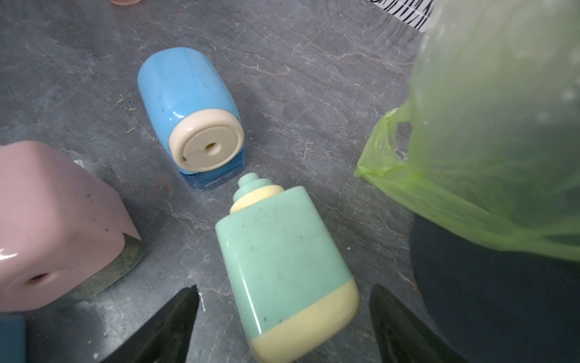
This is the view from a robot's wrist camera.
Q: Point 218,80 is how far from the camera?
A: Around 141 millimeters.
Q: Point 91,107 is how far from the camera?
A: Around 214 millimeters.
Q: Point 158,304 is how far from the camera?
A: Around 147 millimeters.
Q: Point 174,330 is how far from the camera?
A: Around 77 millimeters.
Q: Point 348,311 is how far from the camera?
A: Around 88 millimeters.
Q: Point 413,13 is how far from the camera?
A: Around 357 millimeters.
